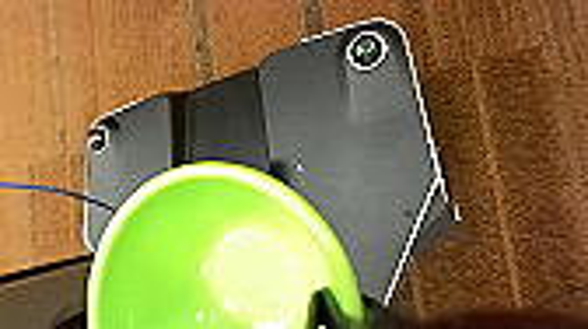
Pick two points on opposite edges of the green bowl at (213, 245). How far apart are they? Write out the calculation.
Actual size ≈ 11.1 cm
Endpoints: (99, 245), (341, 245)
Size in the image = 341 - 99 = 242 px
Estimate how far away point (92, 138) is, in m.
0.632
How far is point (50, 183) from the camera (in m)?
1.092
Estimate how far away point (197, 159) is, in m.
0.576
